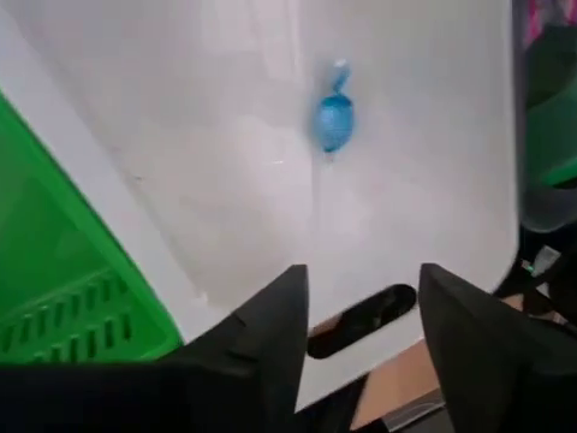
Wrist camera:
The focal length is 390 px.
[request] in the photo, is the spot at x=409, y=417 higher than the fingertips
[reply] No.
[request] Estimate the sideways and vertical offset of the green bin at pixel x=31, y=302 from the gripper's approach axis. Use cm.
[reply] To center the green bin at pixel x=31, y=302 on the tool axis, the gripper moves 14.2 centimeters left and 4.0 centimeters down.
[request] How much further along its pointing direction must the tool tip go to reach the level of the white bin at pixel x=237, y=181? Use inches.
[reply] Around 3.2 inches to go.
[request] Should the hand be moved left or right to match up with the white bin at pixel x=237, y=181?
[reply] Left, I think.
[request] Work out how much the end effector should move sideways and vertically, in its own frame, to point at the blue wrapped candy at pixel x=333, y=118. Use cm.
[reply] Move the gripper 1.0 centimeters left and 3.5 centimeters up.
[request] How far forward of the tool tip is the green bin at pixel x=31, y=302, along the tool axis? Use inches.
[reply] Approx. 2.0 inches.
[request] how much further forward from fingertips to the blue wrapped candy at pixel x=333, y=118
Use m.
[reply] 0.084 meters more.
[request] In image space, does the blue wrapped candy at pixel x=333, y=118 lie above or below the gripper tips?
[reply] The blue wrapped candy at pixel x=333, y=118 appears above the gripper tips in the camera image.
